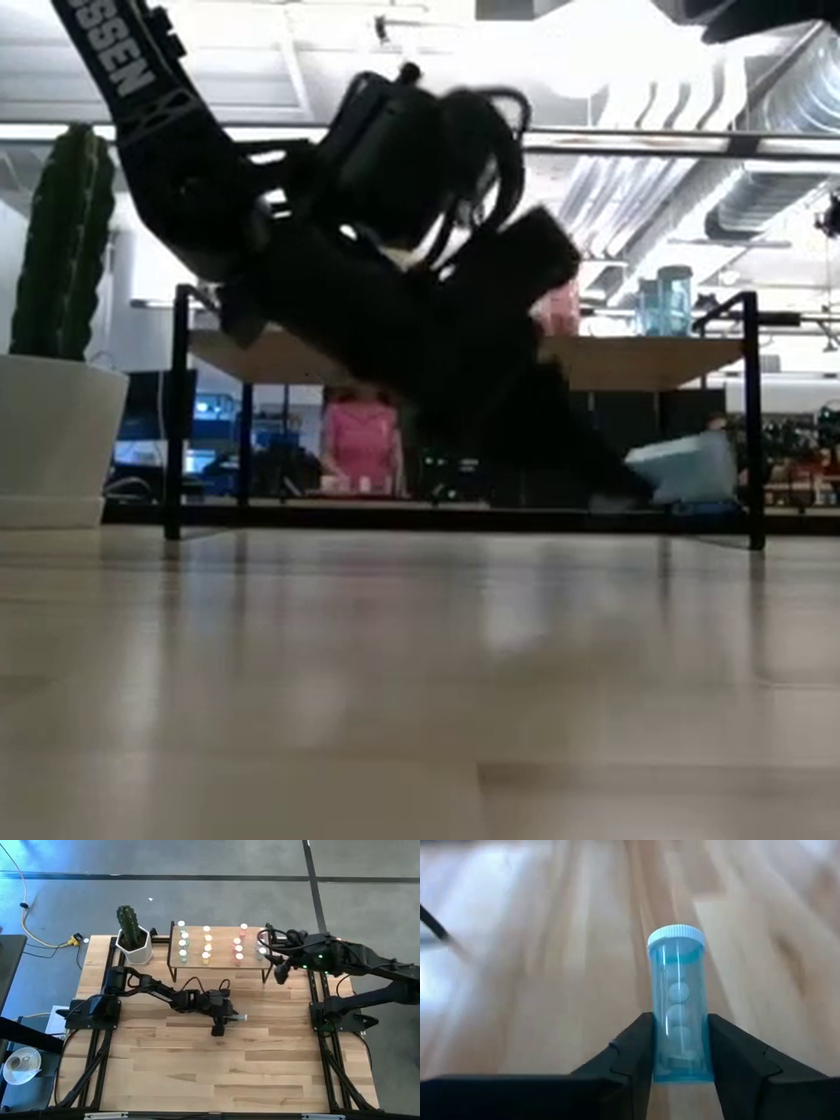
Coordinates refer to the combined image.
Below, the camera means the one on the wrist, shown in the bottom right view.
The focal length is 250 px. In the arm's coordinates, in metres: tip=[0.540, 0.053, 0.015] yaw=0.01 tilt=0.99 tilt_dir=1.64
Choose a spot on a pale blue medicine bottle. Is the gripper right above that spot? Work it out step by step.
Pale blue medicine bottle: at (678, 995)
Where the gripper would land: (684, 1025)
Error right in the picture ~ -0.001 m
Error up in the picture ~ 0.005 m
Picture right, in the arm's axes = (cos(yaw), sin(yaw)) = (cos(0.01), sin(0.01)) = (1.000, 0.010)
Picture up, in the arm's axes = (-sin(yaw), cos(yaw)) = (-0.010, 1.000)
Move = error right * picture right + error up * picture up = -0.001 * (1.000, 0.010) + 0.005 * (-0.010, 1.000) = (-0.001, 0.005) m
New position = tip + move = (0.540, 0.053) + (-0.001, 0.005) = (0.539, 0.058) m
Distance to move = sqrt((-0.001)**2 + 0.005**2) = 0.005 m
Lined up (within 0.02 m)? 0.005 < 0.02, so yes
